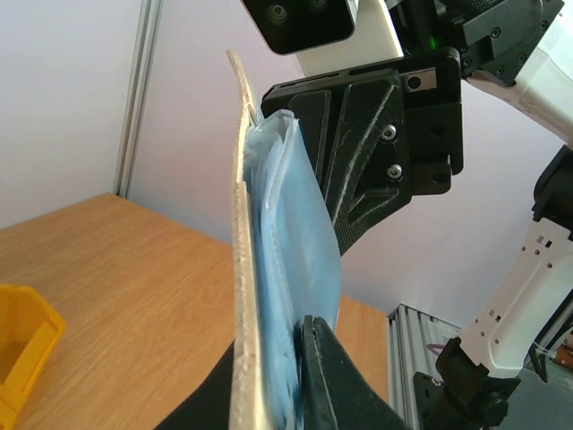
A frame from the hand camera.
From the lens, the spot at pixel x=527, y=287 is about 0.395 metres away.
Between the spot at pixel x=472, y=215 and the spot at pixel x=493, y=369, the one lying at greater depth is the spot at pixel x=472, y=215.
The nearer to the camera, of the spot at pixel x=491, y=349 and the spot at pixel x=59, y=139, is the spot at pixel x=491, y=349.
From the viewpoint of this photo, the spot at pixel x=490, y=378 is 0.423 metres away.
